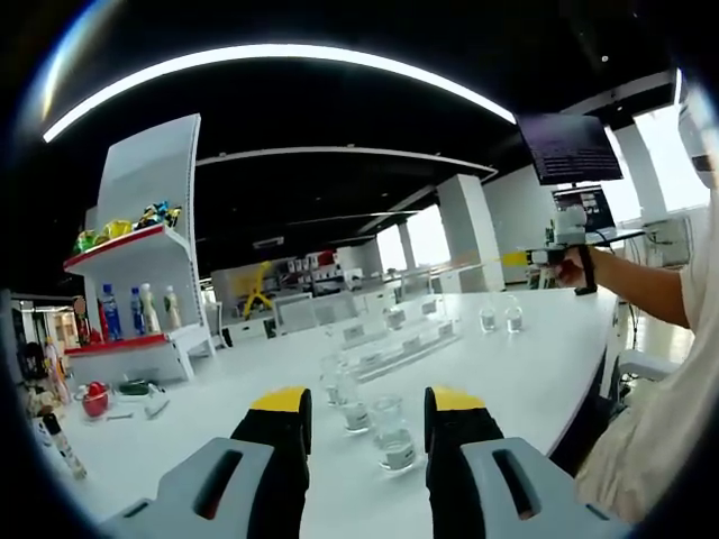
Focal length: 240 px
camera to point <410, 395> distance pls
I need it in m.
Approximately 0.37 metres.
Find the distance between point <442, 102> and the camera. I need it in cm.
Looks like 236 centimetres.
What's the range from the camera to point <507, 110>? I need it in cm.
202 centimetres from the camera.
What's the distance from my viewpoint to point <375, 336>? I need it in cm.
Estimated at 55 centimetres.
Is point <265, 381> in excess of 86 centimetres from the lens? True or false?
false
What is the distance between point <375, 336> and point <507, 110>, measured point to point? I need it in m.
Around 3.12 metres.
